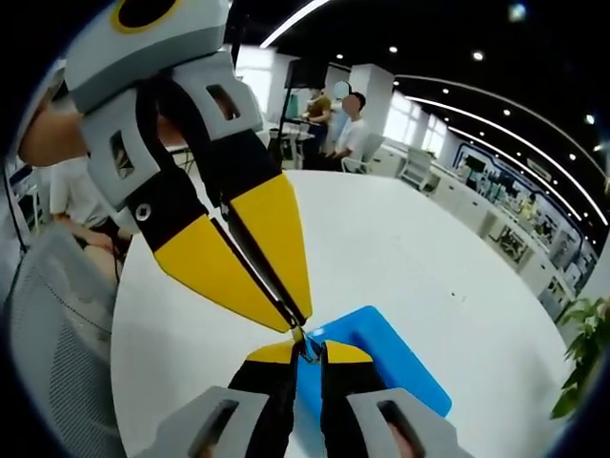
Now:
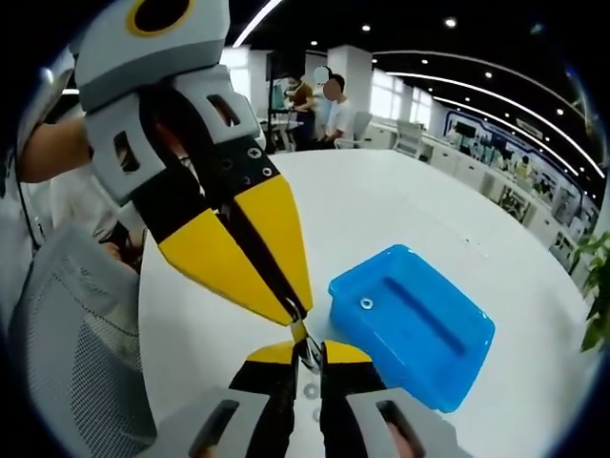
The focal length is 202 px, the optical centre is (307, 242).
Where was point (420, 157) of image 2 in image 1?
[425, 187]
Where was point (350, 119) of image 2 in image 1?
[361, 139]
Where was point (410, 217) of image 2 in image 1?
[397, 261]
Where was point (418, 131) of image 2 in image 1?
[428, 159]
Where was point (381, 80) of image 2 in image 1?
[400, 103]
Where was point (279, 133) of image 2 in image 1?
[289, 142]
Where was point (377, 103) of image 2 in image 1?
[392, 126]
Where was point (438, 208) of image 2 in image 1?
[430, 253]
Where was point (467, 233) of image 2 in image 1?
[455, 284]
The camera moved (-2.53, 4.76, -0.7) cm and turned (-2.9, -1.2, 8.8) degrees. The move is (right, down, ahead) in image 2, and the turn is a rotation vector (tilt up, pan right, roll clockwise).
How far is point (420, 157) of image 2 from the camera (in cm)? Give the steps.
Match in image 1: (425, 187)
Lens distortion: too large to triangulate
Estimated depth ≈ 227.3 cm
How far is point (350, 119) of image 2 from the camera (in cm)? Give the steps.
Match in image 1: (361, 139)
Lens distortion: too large to triangulate
Estimated depth ≈ 170.0 cm
